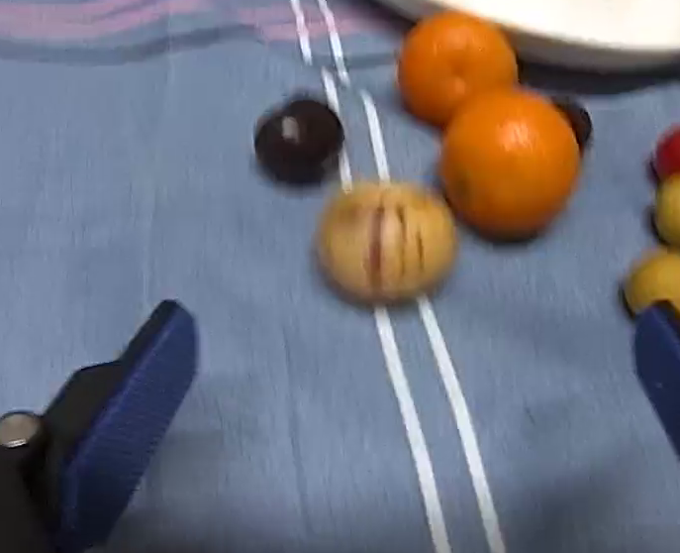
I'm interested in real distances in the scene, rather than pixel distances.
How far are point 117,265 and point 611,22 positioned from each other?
26.4cm

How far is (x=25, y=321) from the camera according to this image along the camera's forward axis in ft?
0.53

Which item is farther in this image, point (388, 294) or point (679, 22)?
point (679, 22)

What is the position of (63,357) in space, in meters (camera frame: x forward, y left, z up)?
(0.158, 0.077, -0.026)

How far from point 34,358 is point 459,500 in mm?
119

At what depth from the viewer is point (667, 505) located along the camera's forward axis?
143mm

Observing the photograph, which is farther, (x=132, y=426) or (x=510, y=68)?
(x=510, y=68)

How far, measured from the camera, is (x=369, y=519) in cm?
14.1

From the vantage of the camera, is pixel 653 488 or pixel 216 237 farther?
pixel 216 237

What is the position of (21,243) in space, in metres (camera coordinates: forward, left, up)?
(0.177, 0.102, 0.006)

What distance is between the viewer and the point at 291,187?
0.664 ft

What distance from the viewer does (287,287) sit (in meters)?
0.18

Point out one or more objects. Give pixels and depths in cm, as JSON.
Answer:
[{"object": "striped beige fruit", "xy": [384, 241], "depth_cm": 15.7}]

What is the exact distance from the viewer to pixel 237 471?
5.74 inches

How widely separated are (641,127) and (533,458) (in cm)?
15.9

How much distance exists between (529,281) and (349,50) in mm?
126

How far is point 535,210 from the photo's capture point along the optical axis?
7.00 inches

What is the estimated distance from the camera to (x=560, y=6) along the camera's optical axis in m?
0.28
